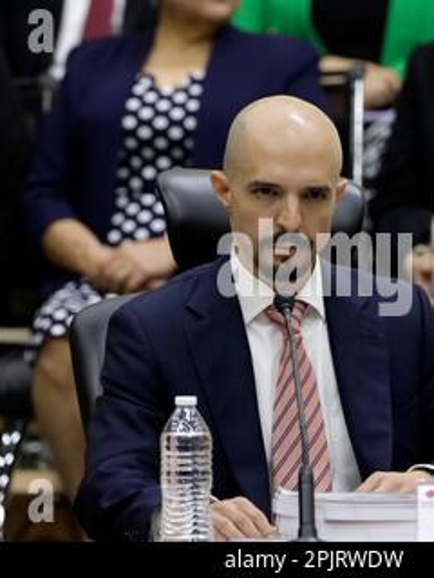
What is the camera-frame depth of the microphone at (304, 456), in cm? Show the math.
Opposite edges: (284, 295), (309, 540)
Real size parallel to the image plane: about 27.9 cm
Size in the image = sqrt((309 - 284)^2 + (540 - 295)^2) = 246 px
Focal length: about 3980 px
Depth = focal length * real size / size in the image = 3980 * 27.9 / 246 = 451.4 cm
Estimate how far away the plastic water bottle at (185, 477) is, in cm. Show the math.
Opposite edges: (187, 395), (184, 540)
Real size parallel to the image plane: about 18.0 cm
Size in the image = sqrt((187 - 184)^2 + (540 - 395)^2) = 145 px
Depth = focal length * real size / size in the image = 3980 * 18.0 / 145 = 494.1 cm
